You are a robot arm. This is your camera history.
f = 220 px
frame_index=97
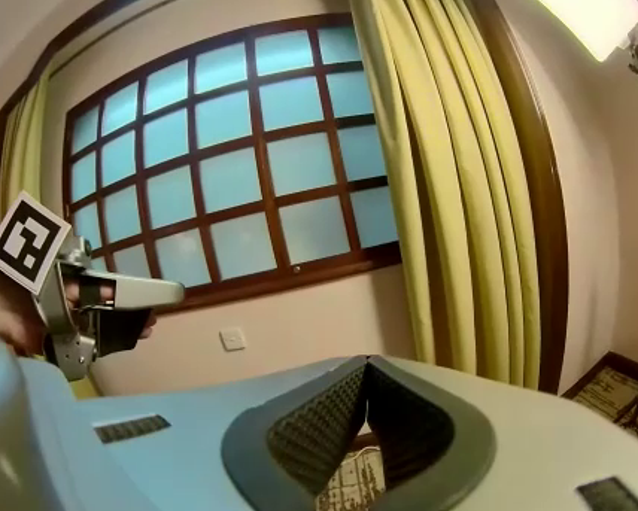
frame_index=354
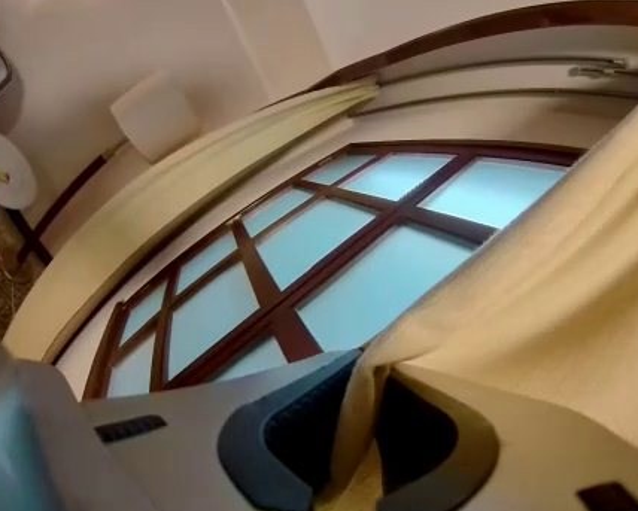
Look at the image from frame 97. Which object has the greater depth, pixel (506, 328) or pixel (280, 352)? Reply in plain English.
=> Comparing pixel (506, 328) with pixel (280, 352), the object at greater depth is pixel (280, 352).
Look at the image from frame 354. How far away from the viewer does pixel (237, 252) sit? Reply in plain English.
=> The photo places pixel (237, 252) at a depth of 55.8cm.
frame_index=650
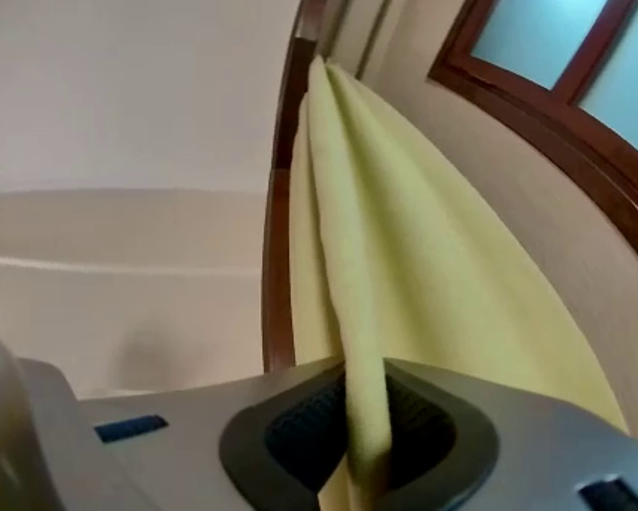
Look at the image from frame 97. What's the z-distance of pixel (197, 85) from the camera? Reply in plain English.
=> The range from the camera to pixel (197, 85) is 78.9cm.
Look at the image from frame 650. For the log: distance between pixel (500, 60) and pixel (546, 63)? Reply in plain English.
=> The vector from pixel (500, 60) to pixel (546, 63) has a length of 8.8cm.
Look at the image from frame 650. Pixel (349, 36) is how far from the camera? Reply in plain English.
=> The range from the camera to pixel (349, 36) is 54.3cm.
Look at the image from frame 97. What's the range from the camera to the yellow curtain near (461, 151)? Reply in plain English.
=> The yellow curtain near (461, 151) sits 58.2cm from the camera.
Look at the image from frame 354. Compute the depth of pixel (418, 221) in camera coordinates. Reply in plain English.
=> Relative to the camera, pixel (418, 221) sits at a depth of 31.6cm.
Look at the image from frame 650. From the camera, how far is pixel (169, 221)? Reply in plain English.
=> Pixel (169, 221) appears at a camera distance of 116.7cm.
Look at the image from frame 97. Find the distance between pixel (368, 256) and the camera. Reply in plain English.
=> Relative to the camera, pixel (368, 256) sits at a depth of 82.3cm.
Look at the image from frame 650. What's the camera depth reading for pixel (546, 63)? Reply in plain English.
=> Pixel (546, 63) appears at a camera distance of 13.5cm.
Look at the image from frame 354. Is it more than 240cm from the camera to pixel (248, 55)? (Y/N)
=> N
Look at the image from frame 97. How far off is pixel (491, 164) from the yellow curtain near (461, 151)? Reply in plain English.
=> The distance from the yellow curtain near (461, 151) to pixel (491, 164) is 11.4cm.
